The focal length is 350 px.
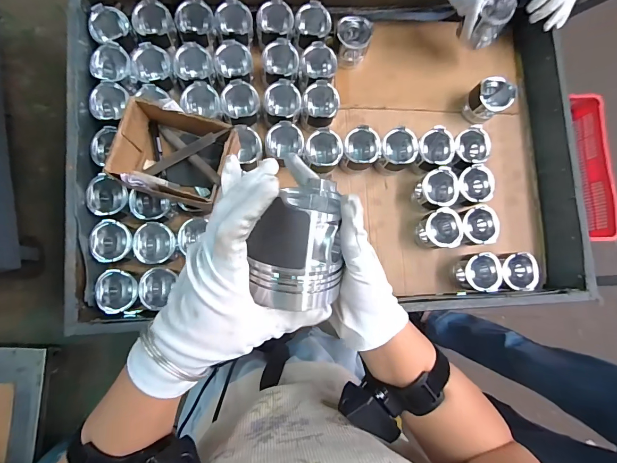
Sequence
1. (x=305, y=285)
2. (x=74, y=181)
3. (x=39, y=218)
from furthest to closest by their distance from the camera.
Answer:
(x=39, y=218)
(x=74, y=181)
(x=305, y=285)

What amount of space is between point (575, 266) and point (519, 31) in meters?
0.61

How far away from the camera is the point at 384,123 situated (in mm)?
878

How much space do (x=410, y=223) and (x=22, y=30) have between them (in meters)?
1.77

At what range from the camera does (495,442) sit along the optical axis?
313 millimetres

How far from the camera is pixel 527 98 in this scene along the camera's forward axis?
0.94m

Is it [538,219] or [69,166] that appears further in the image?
[538,219]

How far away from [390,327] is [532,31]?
96.3cm

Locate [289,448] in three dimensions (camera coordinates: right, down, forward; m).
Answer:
(-0.016, 0.181, 0.277)

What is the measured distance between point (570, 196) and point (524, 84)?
327 millimetres

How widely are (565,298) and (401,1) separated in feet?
2.50

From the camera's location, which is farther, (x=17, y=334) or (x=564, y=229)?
(x=17, y=334)

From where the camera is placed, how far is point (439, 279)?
2.757 ft

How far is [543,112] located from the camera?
89.5cm

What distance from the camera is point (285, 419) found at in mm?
329

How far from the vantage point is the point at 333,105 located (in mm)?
792

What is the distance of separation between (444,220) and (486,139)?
210 mm

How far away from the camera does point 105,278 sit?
26.73 inches

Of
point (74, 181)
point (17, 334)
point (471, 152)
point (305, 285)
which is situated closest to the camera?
point (305, 285)

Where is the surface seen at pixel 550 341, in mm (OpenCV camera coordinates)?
(1311, 604, 1881)

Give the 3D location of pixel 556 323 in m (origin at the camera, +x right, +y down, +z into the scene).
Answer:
(1.328, 0.504, 1.866)

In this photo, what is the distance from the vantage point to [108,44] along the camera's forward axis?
73.6 cm
